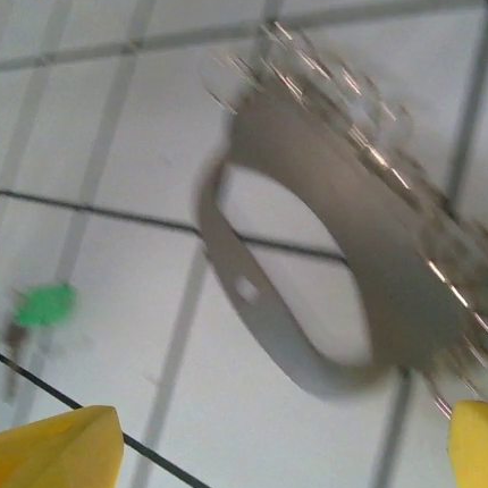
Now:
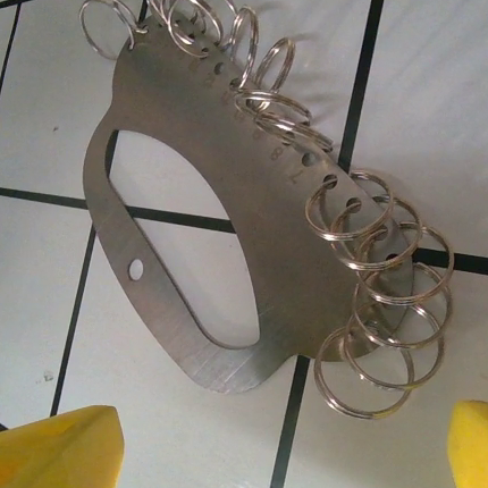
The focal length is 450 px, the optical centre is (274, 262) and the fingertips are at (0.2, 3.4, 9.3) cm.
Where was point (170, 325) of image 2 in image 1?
[277, 335]
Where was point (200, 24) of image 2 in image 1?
[314, 82]
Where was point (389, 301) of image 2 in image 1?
out of view
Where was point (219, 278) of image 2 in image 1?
[327, 299]
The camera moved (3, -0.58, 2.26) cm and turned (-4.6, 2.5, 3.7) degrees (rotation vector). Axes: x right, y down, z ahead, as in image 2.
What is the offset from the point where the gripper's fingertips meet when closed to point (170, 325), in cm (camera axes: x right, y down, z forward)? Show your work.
Same point in image 1: (277, 335)
Lens distortion: small
With the camera's turn undone = (277, 335) rotated by (4.6, -2.5, -3.7) degrees = (261, 299)
Parallax in x = 261 - 170 = 91 px
Pixels from centre = 261 - 274 = -13 px
Depth = (focal length * move right - pixels from centre * move ahead) / parallax = (450 * 3 - (-13) * 2.26) / 91 = (1350 - (-29.38)) / 91 = 1379.38 / 91 = 15.2 cm
Right of the camera = (x - centre x) * depth / focal length = (170 - 274) * 15.2 / 450 = -3.5 cm
Down from the camera = (y - centre y) * depth / focal length = (325 - 262) * 15.2 / 450 = 2.1 cm
From the fingertips = (right, down, depth) - fingertips = (-3.5, 2.1, 15.2) - (0.2, 3.4, 9.3) = (-3.7, -1.3, 5.9) cm
Between the fingers? no
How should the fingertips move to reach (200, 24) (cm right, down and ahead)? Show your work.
Same point in image 1: (314, 82)
Lens distortion: small
With the camera's turn undone = (314, 82) rotated by (4.6, -2.5, -3.7) degrees = (282, 37)
Parallax in x = 282 - 200 = 82 px
Pixels from centre = 282 - 274 = 8 px
Depth = (focal length * move right - pixels from centre * move ahead) / parallax = (450 * 3 - 8 * 2.26) / 82 = (1350 - 18.08) / 82 = 1331.92 / 82 = 16.2 cm
Right of the camera = (x - centre x) * depth / focal length = (200 - 274) * 16.2 / 450 = -2.7 cm
Down from the camera = (y - centre y) * depth / focal length = (24 - 262) * 16.2 / 450 = -8.6 cm
From the fingertips = (right, down, depth) - fingertips = (-2.7, -8.6, 16.2) - (0.2, 3.4, 9.3) = (-2.9, -12.0, 6.9) cm
Between the fingers? no
